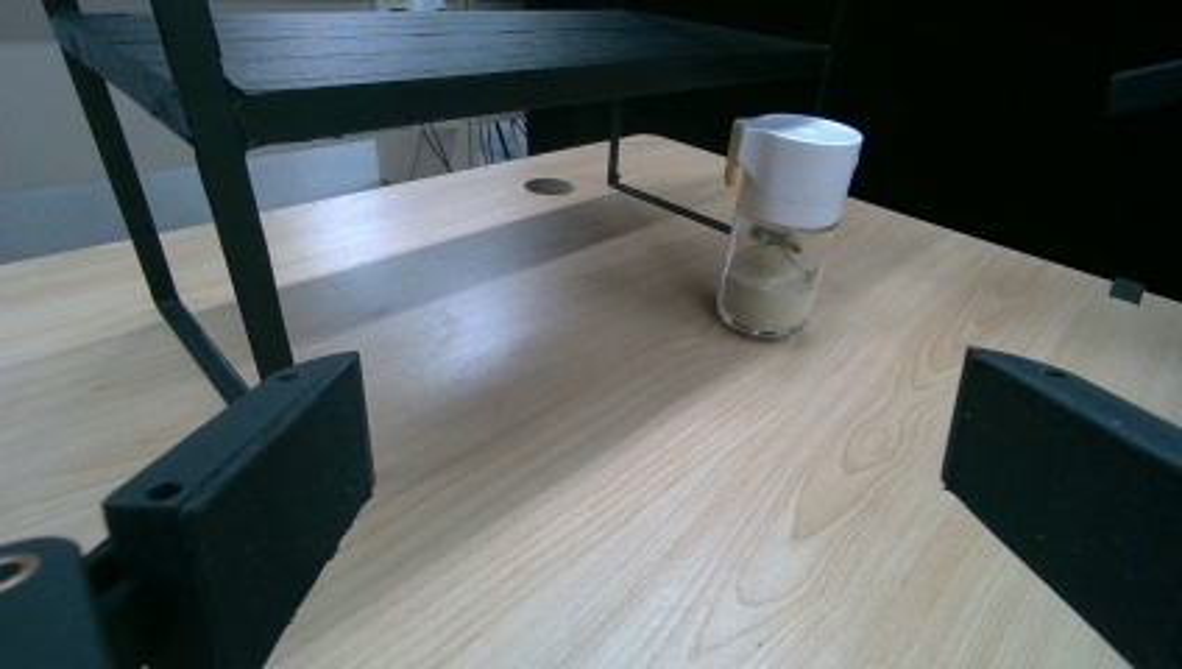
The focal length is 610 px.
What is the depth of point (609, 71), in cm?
32.5
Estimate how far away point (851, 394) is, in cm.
43.2
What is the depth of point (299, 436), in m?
0.07
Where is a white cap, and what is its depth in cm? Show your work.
Position in the image: (793, 151)
Opposite edges: (730, 157), (847, 180)
Size in the image = √((847 − 730)² + (180 − 157)²) = 119 px
Physical size ≈ 7.9 cm
Depth = focal length × physical size ÷ size in the image = 610 × 7.9 ÷ 119 = 40.5 cm
